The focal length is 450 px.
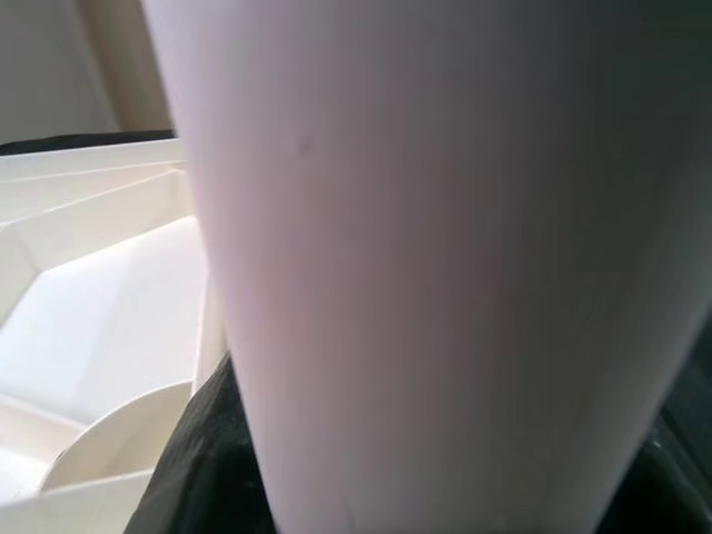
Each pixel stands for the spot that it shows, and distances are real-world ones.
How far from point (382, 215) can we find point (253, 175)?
1.9 cm

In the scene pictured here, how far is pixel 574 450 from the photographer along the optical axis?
0.199 feet

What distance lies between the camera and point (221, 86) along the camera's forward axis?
2.32 inches

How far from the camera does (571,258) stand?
0.159 feet

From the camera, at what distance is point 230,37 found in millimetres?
56

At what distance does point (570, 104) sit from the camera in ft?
0.141

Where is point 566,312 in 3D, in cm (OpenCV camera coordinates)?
(2.4, 0.6, 5.1)

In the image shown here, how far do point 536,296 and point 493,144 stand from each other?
0.058 feet

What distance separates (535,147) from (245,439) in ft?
0.167

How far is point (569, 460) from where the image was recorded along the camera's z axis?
0.201 feet

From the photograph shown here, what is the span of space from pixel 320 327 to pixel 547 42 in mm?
40

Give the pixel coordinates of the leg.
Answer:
(423, 256)

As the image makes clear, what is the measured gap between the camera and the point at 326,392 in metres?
0.059

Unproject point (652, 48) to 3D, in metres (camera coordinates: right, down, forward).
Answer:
(0.028, -0.020, 0.042)

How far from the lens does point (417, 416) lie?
57 mm
